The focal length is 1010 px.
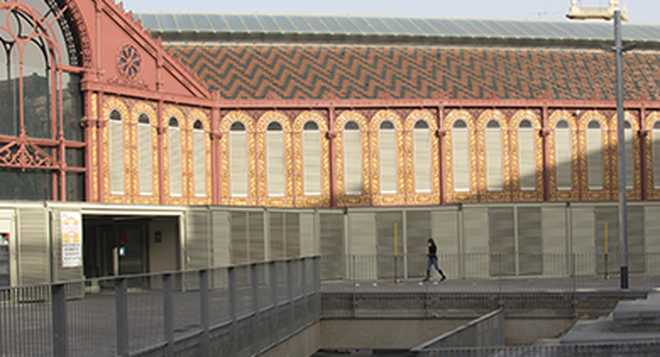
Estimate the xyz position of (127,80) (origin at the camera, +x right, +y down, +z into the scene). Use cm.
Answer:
(-666, -323, 3336)

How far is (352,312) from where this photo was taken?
28.2 meters

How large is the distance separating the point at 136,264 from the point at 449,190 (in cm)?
1227

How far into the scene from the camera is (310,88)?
39.4 m

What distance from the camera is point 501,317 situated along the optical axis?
75.5ft

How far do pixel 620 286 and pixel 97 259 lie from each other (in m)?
17.1

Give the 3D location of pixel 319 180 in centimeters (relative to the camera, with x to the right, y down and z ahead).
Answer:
(-41, 6, 3828)

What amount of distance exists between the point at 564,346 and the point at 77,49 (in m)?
20.8

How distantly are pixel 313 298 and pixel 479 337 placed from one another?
8.11 meters

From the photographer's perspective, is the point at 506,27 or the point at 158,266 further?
the point at 506,27

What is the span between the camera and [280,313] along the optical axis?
833 inches

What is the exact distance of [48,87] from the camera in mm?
30918

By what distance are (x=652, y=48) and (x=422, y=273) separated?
709 inches

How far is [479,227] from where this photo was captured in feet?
124

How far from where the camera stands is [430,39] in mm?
45096

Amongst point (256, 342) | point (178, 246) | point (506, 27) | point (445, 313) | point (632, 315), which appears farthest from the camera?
point (506, 27)

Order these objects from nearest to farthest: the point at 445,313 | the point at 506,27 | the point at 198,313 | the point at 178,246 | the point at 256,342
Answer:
the point at 198,313
the point at 256,342
the point at 445,313
the point at 178,246
the point at 506,27

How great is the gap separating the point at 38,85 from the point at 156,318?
64.5 feet

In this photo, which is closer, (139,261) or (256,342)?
(256,342)

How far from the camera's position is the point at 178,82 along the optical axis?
3560cm

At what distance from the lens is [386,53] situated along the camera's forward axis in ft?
144

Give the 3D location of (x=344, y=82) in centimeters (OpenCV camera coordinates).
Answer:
(58, -384, 4028)

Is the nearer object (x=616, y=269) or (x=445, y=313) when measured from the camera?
(x=445, y=313)
